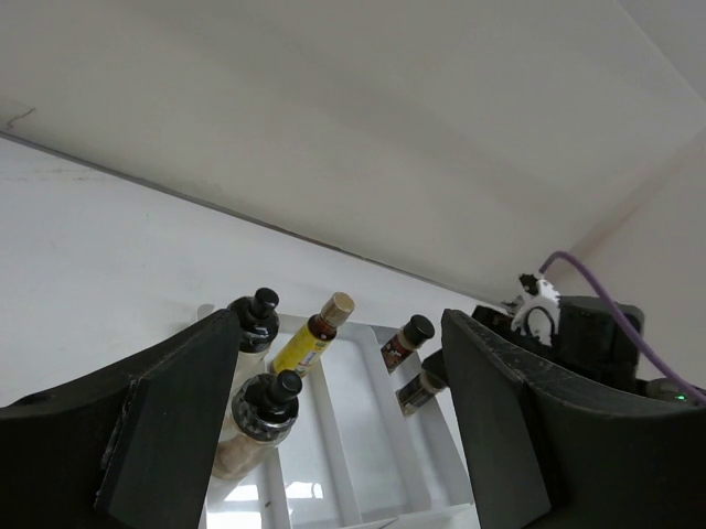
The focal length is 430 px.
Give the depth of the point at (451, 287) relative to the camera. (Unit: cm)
About 99.7 centimetres

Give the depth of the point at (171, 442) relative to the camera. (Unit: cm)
About 9.5 centimetres

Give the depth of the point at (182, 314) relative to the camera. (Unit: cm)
About 52.6 centimetres

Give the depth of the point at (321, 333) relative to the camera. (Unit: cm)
About 48.0 centimetres

